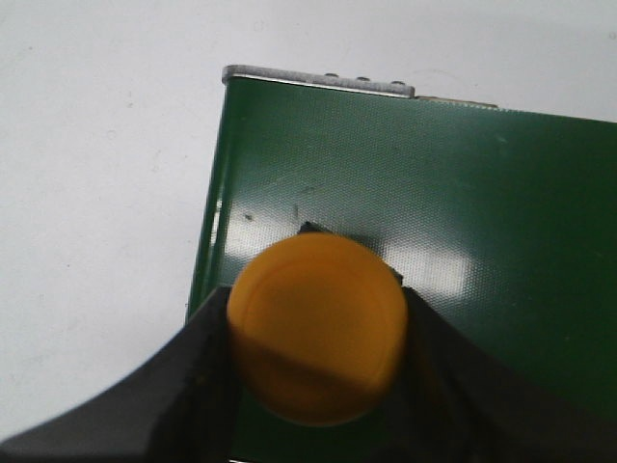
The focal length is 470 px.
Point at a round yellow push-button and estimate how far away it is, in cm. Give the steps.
Pixel: (318, 308)
Edges: (307, 234), (330, 423)
Size in pixels = sqrt((330 - 307)**2 + (423 - 234)**2) = 190 px
Real size ~ 4.1 cm
Distance from the camera = focal length * real size / size in pixels = 470 * 4.1 / 190 = 10.1 cm
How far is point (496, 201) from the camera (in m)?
0.186
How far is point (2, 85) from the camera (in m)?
0.280
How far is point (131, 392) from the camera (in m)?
0.073
